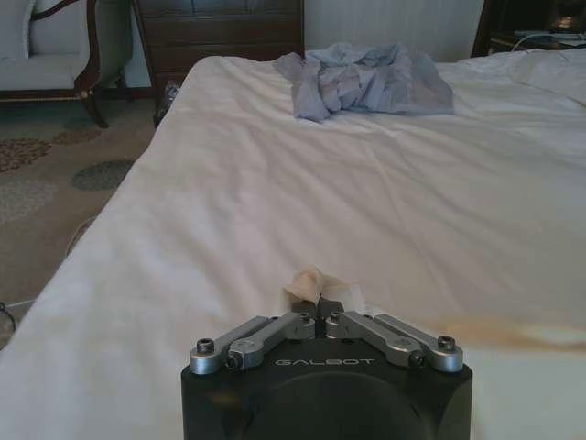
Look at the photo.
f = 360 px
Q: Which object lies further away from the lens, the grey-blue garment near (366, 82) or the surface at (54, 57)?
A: The surface at (54, 57).
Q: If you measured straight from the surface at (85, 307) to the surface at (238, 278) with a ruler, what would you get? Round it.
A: 15 cm.
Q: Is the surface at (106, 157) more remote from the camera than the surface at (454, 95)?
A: Yes.
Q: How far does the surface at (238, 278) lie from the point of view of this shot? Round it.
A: 40 cm.
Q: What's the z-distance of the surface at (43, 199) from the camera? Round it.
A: 174 cm.
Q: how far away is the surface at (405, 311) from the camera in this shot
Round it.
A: 36 cm.
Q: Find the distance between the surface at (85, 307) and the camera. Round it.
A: 35 cm.
